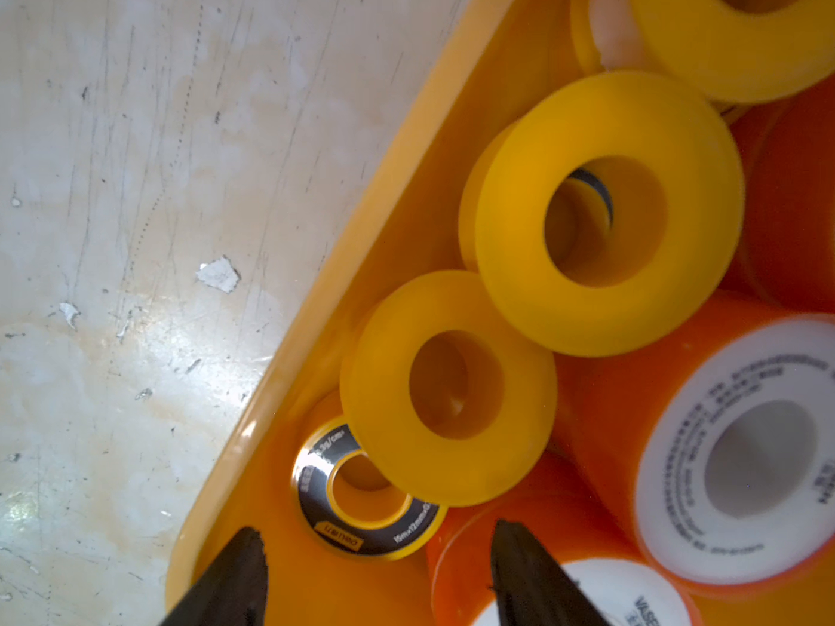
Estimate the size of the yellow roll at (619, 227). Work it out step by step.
True span ≈ 5.9 cm
Opposite edges: (530, 111), (689, 316)
Span in the image = √((689 - 530)² + (316 - 111)²) = 259 px
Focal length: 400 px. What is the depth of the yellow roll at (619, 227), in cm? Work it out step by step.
Distance = focal length × true span / span in the image = 400 × 5.9 / 259 = 9.1 cm
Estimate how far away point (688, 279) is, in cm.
9.4
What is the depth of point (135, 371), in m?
0.15
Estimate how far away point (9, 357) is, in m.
0.15
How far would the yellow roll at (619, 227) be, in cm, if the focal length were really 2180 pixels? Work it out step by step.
Distance = focal length × true span / span in the image = 2180 × 5.9 / 259 = 49.7 cm
